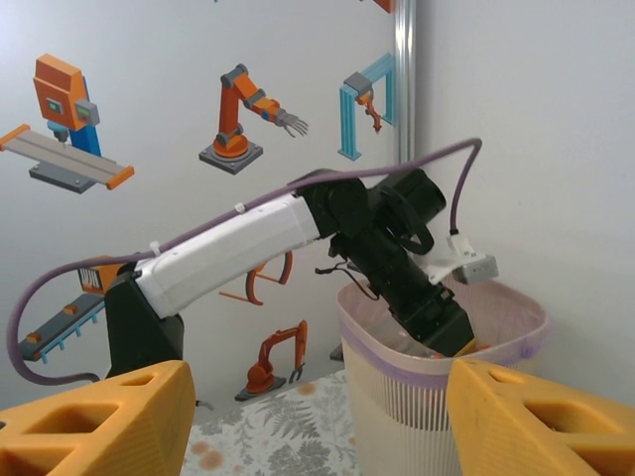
Which horizontal and vertical shift centers the end effector on the bin near (397, 397)? Answer in a sentence.
Translate 9.1 cm right and 29.6 cm down.
Give the along-axis distance from the fingertip plane to the bin near (397, 397). Tell me briefly.
25.6 cm.
